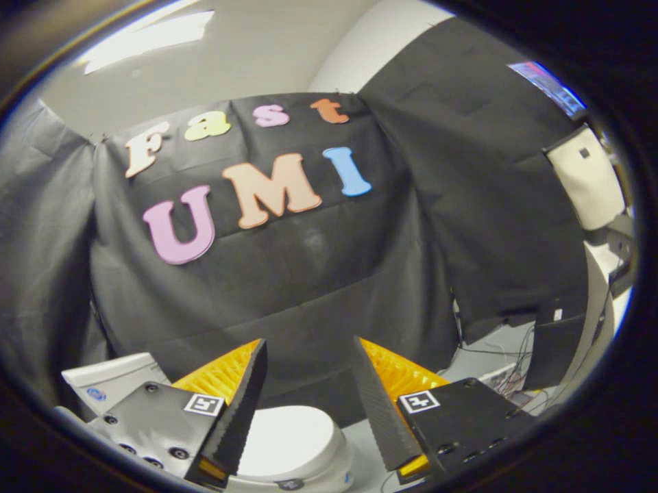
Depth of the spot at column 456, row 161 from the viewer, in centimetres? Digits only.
81.0
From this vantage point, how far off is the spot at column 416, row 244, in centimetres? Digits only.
90.1
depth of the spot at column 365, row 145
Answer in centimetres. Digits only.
102.6
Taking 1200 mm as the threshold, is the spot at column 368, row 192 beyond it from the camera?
Nope.
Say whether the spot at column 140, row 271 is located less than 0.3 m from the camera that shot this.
Nope.
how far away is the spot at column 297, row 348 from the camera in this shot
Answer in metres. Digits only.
0.681
